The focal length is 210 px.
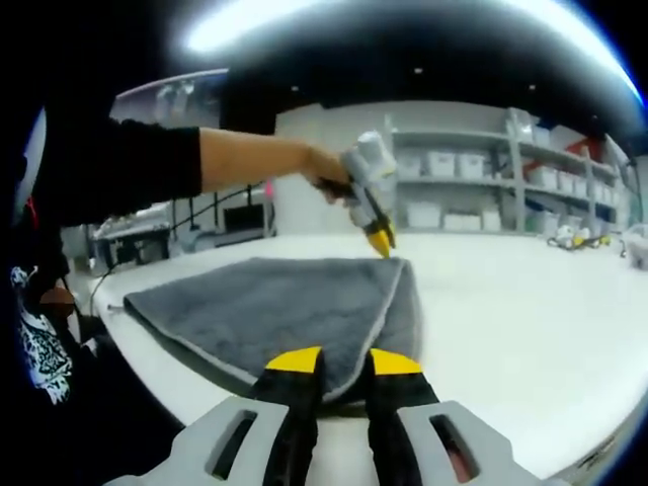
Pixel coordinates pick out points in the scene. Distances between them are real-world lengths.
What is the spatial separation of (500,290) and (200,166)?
16.50 inches

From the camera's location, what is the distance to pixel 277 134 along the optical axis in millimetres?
2825

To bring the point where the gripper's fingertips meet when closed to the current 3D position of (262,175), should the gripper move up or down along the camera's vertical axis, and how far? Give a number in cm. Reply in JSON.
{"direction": "up", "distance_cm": 17.1}

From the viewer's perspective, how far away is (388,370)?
82 millimetres

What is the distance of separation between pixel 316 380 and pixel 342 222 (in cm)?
293.4

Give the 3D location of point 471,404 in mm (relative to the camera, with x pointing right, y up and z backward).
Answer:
(71, -80, -76)

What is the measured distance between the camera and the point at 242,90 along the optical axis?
2.152 m

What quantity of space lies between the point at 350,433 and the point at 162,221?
80.5 centimetres

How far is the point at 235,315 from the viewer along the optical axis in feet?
0.585

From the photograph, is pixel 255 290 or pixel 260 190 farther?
pixel 260 190

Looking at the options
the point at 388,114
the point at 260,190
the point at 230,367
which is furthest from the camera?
the point at 260,190

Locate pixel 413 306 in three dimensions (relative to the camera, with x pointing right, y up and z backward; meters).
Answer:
(0.073, -0.051, -0.195)

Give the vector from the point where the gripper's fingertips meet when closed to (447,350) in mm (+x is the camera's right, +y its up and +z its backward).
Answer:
(68, -16, -2)

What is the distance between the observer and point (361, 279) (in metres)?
0.275

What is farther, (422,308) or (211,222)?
(211,222)

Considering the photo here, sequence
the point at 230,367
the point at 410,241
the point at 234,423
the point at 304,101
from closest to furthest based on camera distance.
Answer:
1. the point at 234,423
2. the point at 230,367
3. the point at 410,241
4. the point at 304,101

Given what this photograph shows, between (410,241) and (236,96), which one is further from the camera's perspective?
(236,96)

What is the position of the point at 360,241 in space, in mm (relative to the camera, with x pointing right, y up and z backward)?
(90, 46, -840)

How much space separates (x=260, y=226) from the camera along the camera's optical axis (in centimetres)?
303.3

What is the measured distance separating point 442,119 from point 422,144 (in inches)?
25.57

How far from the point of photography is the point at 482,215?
2.094 metres

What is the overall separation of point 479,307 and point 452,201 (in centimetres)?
276.7

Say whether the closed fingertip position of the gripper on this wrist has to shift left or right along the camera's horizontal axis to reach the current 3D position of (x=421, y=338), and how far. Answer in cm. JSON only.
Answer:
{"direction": "right", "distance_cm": 5.4}

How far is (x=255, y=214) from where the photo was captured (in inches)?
143.52

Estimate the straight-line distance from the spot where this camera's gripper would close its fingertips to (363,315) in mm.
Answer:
38

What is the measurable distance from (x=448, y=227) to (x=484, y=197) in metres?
0.823

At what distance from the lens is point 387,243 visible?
0.347 metres
